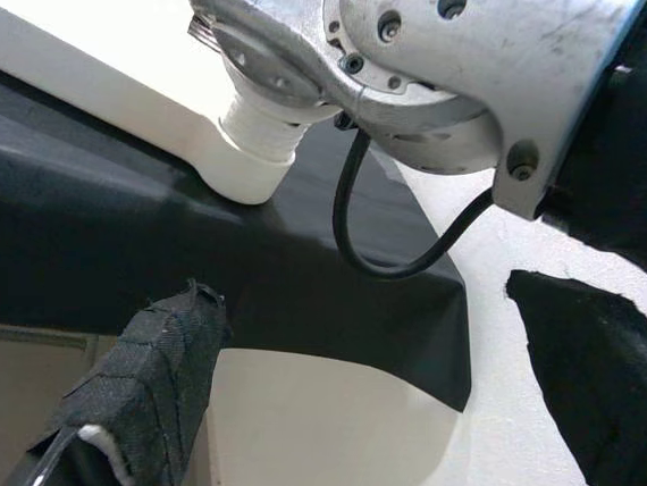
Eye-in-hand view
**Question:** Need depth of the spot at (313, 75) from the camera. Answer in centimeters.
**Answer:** 13.4 centimeters from the camera.

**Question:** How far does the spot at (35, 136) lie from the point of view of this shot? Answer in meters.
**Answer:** Roughly 0.234 meters from the viewpoint.

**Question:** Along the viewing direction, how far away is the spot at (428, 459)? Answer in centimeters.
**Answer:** Somewhere near 42.6 centimeters.

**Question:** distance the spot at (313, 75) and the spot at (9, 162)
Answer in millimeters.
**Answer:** My estimate is 167 millimeters.

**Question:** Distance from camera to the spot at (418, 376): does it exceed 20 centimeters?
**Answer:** Yes.

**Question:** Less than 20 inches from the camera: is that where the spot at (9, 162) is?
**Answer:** Yes.

